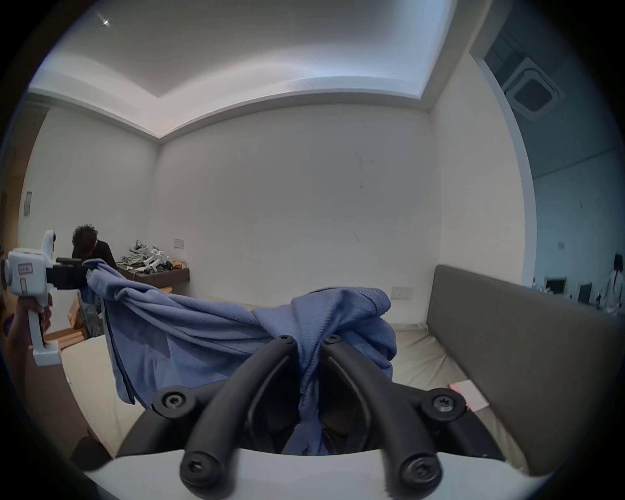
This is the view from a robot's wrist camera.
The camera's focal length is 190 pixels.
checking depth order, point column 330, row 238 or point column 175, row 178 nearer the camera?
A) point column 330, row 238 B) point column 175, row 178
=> A)
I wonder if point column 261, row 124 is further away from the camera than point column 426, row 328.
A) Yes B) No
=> A)
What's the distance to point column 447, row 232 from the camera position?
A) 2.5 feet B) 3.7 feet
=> B)
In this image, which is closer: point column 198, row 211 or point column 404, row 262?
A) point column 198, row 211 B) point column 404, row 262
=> B)
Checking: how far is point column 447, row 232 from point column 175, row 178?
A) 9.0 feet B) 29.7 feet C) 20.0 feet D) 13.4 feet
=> A)
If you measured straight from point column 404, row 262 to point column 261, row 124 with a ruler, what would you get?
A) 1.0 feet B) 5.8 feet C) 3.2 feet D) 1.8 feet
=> B)
